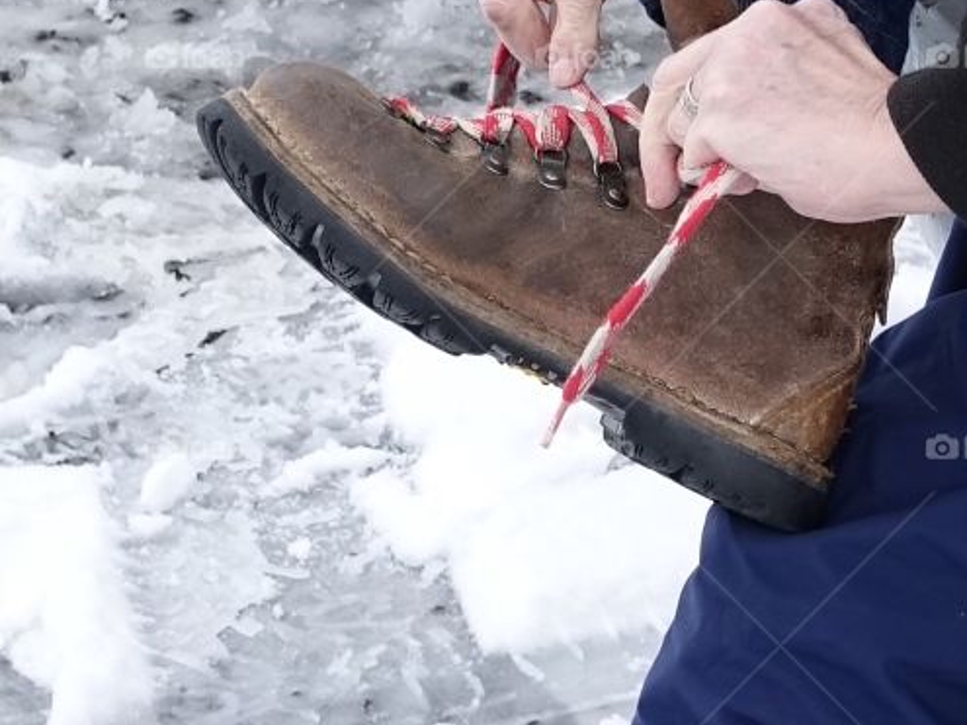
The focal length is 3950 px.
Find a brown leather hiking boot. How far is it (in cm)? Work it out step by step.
Pixel: (573, 256)
Edges: (225, 94), (848, 391)
Span in pixels = sqrt((848 - 225)^2 + (391 - 94)^2) = 690 px
Real span ≈ 29.8 cm
Distance from the camera = focal length * real span / span in pixels = 3950 * 29.8 / 690 = 170.6 cm
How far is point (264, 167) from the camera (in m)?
1.715
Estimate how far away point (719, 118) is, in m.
1.657
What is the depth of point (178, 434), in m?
2.608
